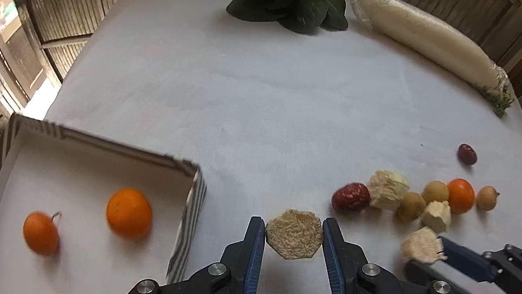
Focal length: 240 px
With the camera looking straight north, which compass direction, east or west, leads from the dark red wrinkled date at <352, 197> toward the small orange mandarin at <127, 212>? west
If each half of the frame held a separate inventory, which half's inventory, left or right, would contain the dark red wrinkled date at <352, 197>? right
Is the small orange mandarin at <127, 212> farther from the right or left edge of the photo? right
